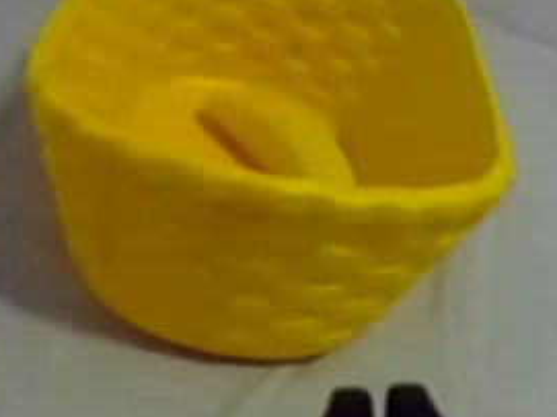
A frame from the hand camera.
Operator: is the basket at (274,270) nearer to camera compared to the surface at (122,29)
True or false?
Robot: True.
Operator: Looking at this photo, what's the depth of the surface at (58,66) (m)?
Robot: 0.318 metres.
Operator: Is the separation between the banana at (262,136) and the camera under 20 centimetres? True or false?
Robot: False.
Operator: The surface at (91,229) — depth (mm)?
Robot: 311 millimetres.
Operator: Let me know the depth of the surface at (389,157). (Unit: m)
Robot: 0.429 metres.
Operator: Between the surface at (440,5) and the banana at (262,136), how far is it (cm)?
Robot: 12.8 centimetres.
